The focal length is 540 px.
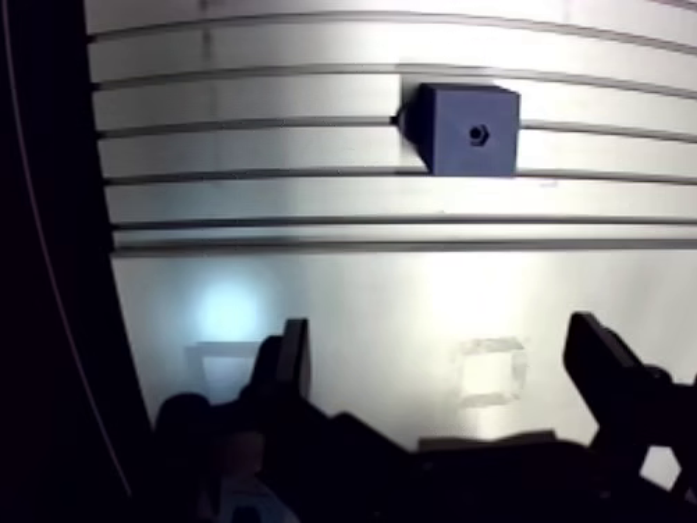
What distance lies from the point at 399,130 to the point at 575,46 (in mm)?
198

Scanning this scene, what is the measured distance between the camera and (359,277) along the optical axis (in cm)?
54.6

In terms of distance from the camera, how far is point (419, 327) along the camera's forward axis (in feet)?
1.881

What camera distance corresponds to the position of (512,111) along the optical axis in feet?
1.380

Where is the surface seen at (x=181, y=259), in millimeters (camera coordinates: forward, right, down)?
(530, -171, -2)

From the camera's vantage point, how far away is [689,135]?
50.1 centimetres

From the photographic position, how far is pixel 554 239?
546mm

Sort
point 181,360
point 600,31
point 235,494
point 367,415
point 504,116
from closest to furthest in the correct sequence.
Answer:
1. point 504,116
2. point 600,31
3. point 181,360
4. point 367,415
5. point 235,494

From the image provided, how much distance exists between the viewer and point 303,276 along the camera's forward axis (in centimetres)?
54.4

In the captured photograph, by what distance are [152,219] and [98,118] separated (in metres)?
0.119

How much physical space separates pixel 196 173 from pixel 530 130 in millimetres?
334

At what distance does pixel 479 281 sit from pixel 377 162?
166 mm

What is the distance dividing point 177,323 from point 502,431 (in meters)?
0.422

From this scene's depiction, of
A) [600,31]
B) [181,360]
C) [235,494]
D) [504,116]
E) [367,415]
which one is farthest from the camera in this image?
[235,494]

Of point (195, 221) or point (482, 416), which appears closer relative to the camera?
point (195, 221)

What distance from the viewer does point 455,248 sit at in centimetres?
54.2

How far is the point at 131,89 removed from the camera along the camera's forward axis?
0.469 metres

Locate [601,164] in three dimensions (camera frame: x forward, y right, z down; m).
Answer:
(0.511, 0.266, -0.102)

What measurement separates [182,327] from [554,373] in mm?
439

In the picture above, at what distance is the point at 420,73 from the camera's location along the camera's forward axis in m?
0.475

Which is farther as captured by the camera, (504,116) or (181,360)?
(181,360)

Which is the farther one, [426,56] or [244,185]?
[244,185]

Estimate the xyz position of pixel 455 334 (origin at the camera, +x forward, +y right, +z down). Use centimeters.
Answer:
(57.9, 11.8, 8.1)
